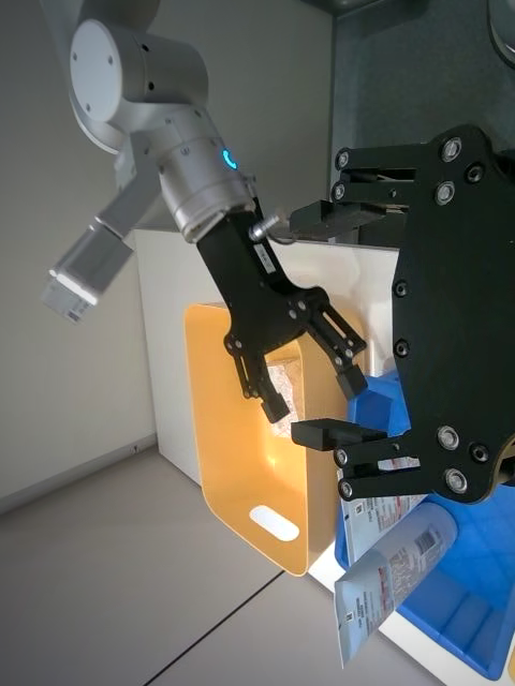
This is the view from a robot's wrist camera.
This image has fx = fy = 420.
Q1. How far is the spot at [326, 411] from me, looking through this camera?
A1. 388 mm

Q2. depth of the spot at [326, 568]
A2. 542 mm

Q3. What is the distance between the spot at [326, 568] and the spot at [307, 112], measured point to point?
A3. 963 mm

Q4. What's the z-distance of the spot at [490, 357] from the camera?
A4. 84 mm

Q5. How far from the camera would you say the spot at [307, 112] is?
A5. 1002 mm

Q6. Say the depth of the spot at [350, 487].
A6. 136 mm

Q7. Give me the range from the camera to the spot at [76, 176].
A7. 686 mm

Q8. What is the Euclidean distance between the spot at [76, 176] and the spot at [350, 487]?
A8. 716 mm

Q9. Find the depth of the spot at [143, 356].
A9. 841 mm

